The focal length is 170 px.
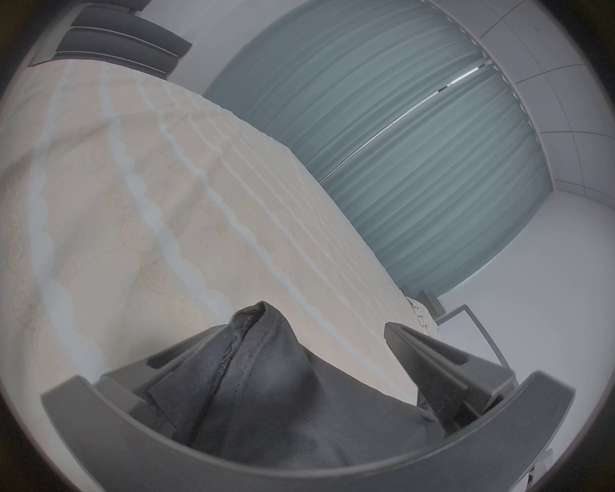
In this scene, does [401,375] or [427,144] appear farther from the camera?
[427,144]

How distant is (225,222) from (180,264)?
0.069m

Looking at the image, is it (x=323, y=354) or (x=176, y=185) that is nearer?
(x=176, y=185)

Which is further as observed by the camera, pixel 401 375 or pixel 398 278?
pixel 398 278

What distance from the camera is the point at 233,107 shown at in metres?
1.220

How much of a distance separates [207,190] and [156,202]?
0.212 feet

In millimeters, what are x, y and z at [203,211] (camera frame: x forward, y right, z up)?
(135, -94, 31)

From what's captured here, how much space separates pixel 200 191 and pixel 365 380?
290 millimetres

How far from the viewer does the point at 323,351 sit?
14.9 cm

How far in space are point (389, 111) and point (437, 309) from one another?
1835 mm

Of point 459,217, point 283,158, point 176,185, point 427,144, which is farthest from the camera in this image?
point 459,217

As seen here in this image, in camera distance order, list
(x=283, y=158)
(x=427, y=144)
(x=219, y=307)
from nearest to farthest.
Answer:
(x=219, y=307)
(x=283, y=158)
(x=427, y=144)

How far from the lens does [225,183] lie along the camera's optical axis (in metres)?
0.190

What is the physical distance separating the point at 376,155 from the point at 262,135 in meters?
0.922

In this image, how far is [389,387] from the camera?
0.196 m

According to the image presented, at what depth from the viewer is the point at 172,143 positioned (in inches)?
5.62

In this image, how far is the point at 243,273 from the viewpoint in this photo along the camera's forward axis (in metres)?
0.135

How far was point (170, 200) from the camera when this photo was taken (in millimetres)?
109

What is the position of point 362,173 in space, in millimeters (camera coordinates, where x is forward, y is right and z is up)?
(1205, 437, 571)

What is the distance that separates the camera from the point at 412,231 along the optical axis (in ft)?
4.241

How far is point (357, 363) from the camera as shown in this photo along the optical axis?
17.8cm

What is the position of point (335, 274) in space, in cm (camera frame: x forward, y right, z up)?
(29.8, 5.2, -5.1)

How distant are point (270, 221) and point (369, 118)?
1.366m
